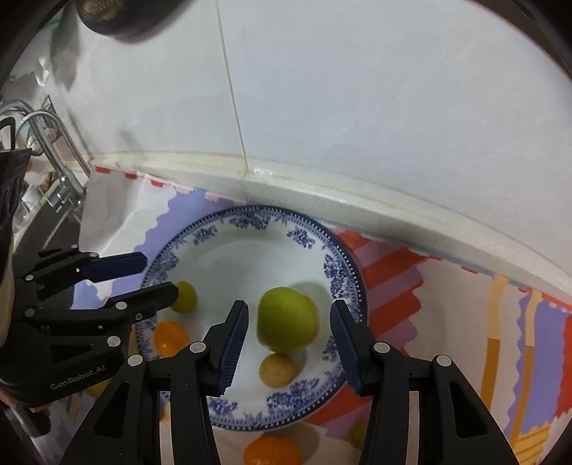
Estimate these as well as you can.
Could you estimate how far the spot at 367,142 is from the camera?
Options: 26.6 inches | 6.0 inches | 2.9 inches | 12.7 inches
6.0 inches
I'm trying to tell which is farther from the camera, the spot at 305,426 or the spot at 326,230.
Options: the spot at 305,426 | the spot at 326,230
the spot at 326,230
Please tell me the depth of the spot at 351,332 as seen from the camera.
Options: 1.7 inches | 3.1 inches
3.1 inches
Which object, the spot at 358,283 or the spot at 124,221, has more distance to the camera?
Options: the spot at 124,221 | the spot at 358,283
the spot at 124,221
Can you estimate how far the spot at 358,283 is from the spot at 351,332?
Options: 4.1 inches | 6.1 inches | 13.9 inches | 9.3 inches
4.1 inches
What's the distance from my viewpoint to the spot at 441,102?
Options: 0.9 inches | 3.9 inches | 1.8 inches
3.9 inches
